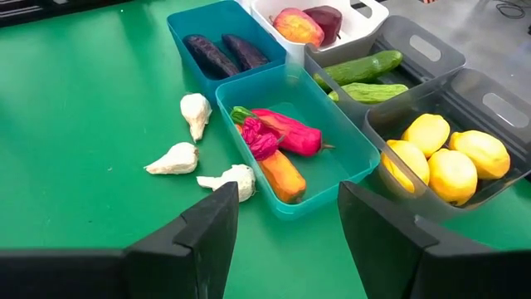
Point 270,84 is 45 mm above the table.
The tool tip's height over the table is 202 mm.
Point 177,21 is 55 mm above the table.
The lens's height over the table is 301 mm.
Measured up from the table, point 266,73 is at 64 mm.
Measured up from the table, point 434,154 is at 42 mm.
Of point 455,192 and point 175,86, point 455,192 is higher.
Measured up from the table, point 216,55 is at 33 mm.
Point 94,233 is 0 mm above the table.
